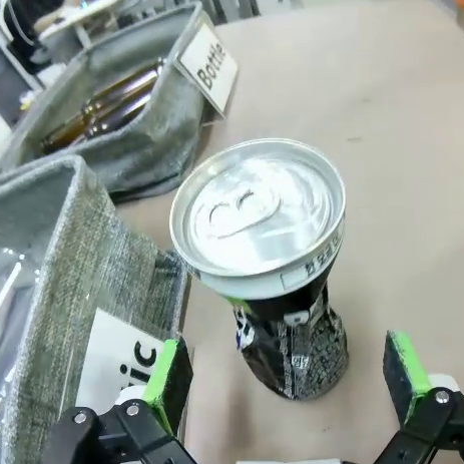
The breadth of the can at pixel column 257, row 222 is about 1.6 inches.
